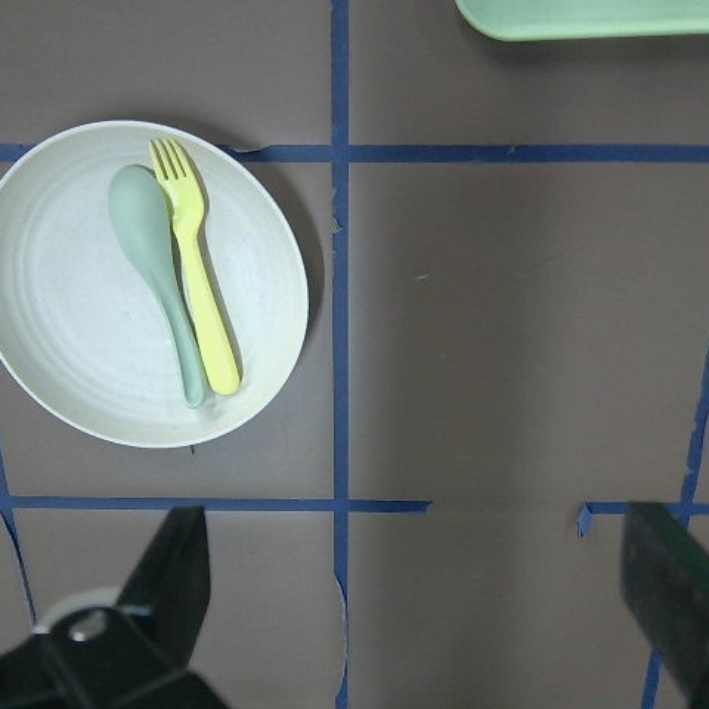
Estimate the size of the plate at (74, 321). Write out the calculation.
Actual size ≈ 19.7 cm
Opposite edges: (18, 162), (262, 407)
Apparent size = √((262 - 18)² + (407 - 162)²) = 346 px
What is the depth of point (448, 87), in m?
0.394
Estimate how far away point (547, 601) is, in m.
0.509
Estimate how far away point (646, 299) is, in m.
0.432
